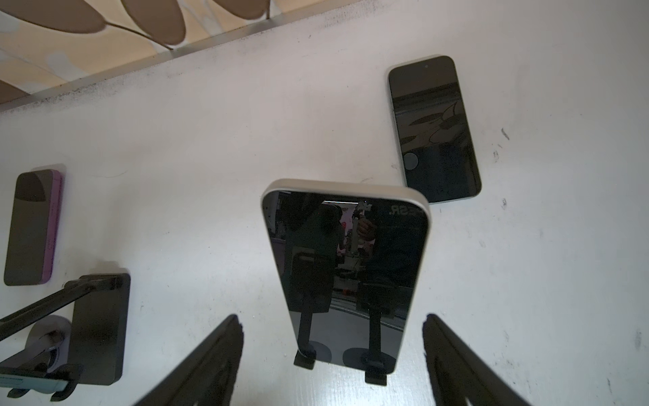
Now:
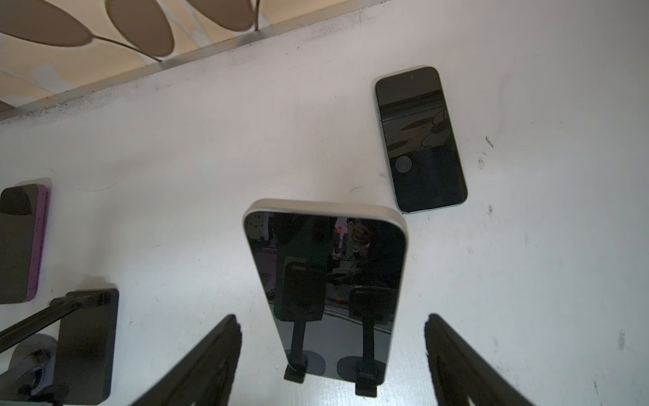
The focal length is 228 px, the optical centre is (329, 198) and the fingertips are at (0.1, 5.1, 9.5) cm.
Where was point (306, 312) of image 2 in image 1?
[313, 303]
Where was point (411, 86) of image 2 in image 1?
[425, 78]
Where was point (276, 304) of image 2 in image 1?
[284, 292]
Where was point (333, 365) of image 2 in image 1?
[339, 356]
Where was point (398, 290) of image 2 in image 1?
[414, 278]
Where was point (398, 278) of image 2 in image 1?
[410, 270]
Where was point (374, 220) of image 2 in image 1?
[394, 203]
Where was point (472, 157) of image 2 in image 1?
[486, 149]
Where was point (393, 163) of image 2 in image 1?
[403, 156]
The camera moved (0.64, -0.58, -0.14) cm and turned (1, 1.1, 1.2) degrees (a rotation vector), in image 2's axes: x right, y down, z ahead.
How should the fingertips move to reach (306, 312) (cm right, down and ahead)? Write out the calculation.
In image 1: (313, 303)
Lens distortion: small
Corrected for the turn = (313, 303) rotated by (-1, -1.1, -1.2) degrees = (311, 308)
Shift in x = 311 - 306 = 5 px, too small to triangulate
Estimated depth ≈ 12.9 cm
Right of the camera ≈ -1.3 cm
Down from the camera ≈ 6.0 cm
From the fingertips = (right, down, depth) - fingertips = (-1.3, 6.0, 12.9) - (0.1, 5.1, 9.5) = (-1.4, 0.9, 3.4) cm
Between the fingers? no
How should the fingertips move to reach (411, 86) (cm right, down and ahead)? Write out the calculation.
In image 1: (425, 78)
Lens distortion: small
Corrected for the turn = (425, 78) rotated by (-1, -1.1, -1.2) degrees = (417, 82)
Shift in x = 417 - 411 = 6 px, too small to triangulate
Estimated depth ≈ 26.3 cm
Right of the camera ≈ 9.5 cm
Down from the camera ≈ -12.0 cm
From the fingertips = (right, down, depth) - fingertips = (9.5, -12.0, 26.3) - (0.1, 5.1, 9.5) = (9.4, -17.1, 16.8) cm
Between the fingers? no
